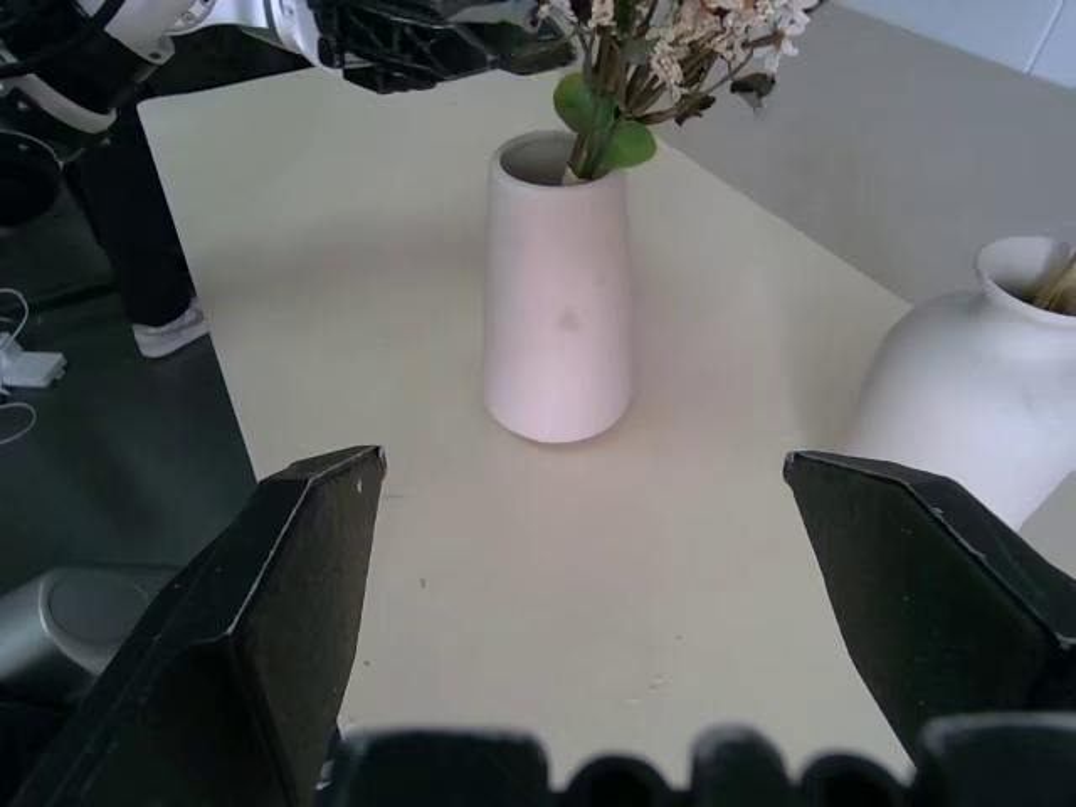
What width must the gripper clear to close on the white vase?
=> Around 0.068 m
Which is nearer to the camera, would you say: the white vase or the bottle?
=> The bottle
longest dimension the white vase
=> Around 0.148 m
